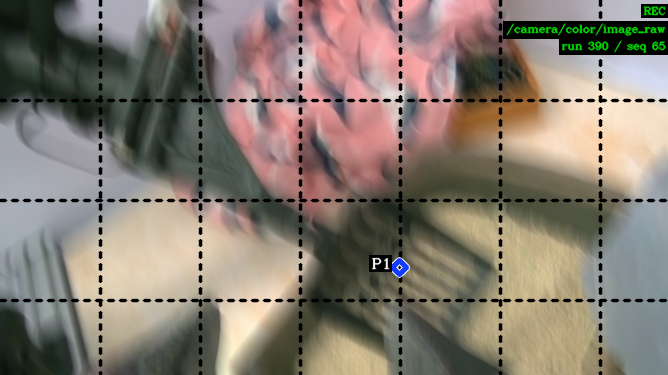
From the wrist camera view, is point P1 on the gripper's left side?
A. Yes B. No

B

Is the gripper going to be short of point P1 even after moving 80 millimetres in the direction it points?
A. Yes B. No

A

